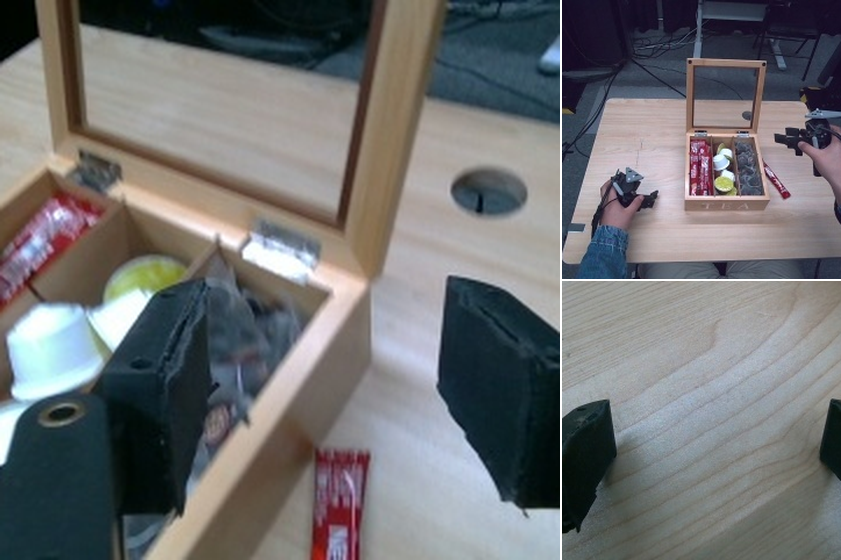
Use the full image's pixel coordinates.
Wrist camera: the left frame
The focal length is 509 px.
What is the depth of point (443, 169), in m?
0.366
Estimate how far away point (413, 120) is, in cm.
19.5
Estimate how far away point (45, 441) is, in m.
0.061
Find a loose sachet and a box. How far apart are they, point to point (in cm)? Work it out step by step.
Loose sachet: pixel (340, 505), depth ≈ 23.0 cm
Box: pixel (292, 439), depth ≈ 21.9 cm
Difference across the image ≈ 3.9 cm
Depth difference = 23.0 - 21.9 = 1.1 cm
Total distance = √(difference across the image² + depth difference²) = √(3.9² + 1.1²) = 4.1 cm
